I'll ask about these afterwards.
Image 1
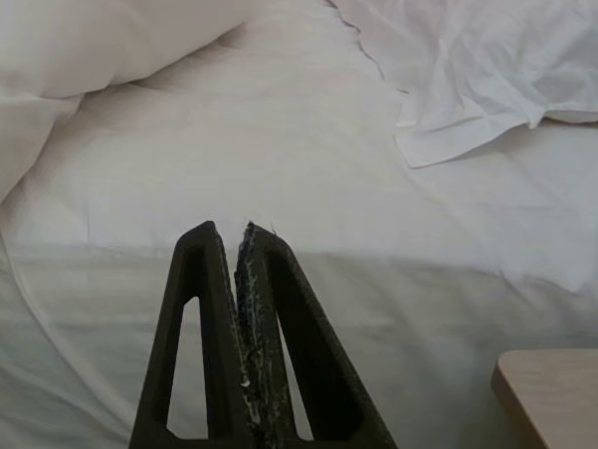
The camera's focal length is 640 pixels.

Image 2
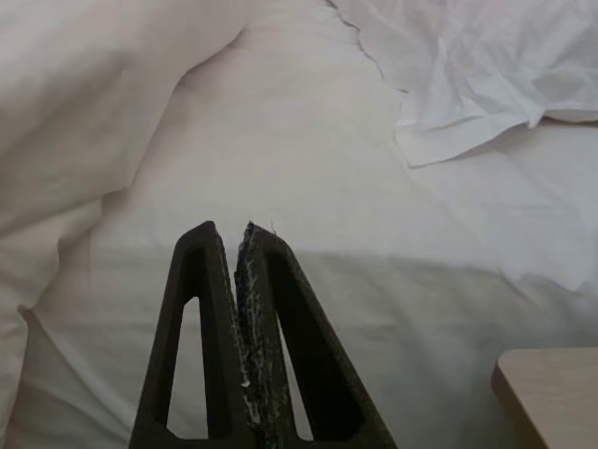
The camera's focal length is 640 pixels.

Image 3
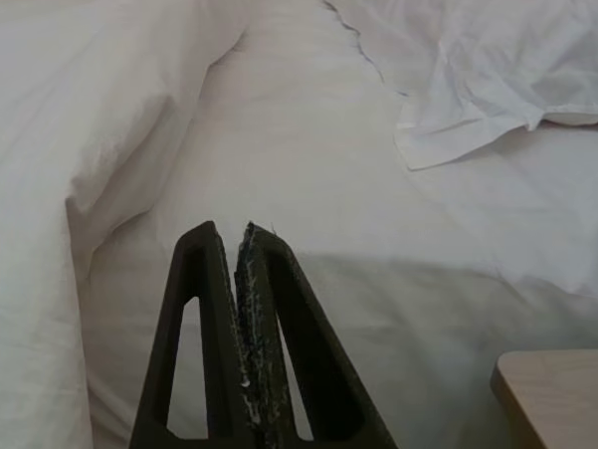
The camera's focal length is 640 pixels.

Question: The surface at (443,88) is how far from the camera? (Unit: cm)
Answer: approx. 58.0 cm

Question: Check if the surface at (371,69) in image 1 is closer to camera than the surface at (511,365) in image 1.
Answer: no

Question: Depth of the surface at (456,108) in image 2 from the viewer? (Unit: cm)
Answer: approx. 55.3 cm

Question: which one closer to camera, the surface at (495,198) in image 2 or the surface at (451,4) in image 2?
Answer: the surface at (495,198) in image 2

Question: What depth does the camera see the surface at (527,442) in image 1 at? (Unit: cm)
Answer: approx. 41.0 cm

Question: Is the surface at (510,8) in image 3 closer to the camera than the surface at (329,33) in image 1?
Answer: yes

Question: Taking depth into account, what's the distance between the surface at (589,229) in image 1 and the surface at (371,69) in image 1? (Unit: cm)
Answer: approx. 32.2 cm

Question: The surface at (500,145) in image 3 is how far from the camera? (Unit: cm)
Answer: approx. 56.6 cm

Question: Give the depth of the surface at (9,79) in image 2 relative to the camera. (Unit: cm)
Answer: approx. 40.7 cm

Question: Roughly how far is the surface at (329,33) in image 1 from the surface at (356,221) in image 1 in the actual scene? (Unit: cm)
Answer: approx. 47.8 cm

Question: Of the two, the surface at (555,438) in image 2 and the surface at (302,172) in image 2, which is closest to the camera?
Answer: the surface at (555,438) in image 2

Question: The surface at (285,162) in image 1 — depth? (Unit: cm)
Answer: approx. 52.4 cm

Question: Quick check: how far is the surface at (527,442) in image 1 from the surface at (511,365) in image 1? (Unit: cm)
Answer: approx. 5.7 cm

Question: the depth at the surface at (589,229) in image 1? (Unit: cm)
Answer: approx. 50.6 cm

